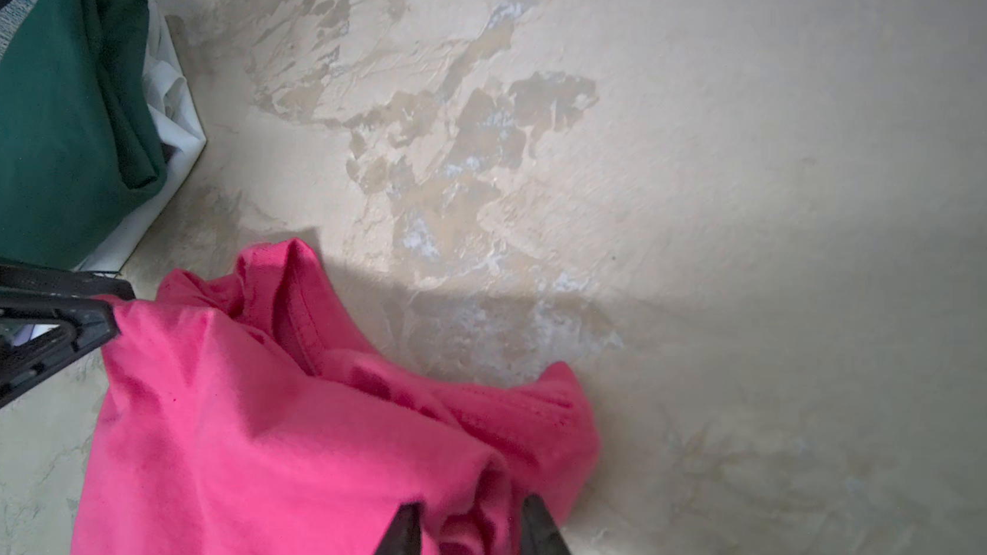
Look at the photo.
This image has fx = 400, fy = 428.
Where would you grab the white t-shirt at pixel (x=180, y=104), its right or left side, to pull it in toward the middle of the image?
right
In a selfie-style mirrored version of this photo, is the dark green t-shirt at pixel (x=32, y=152) on the right side?
yes
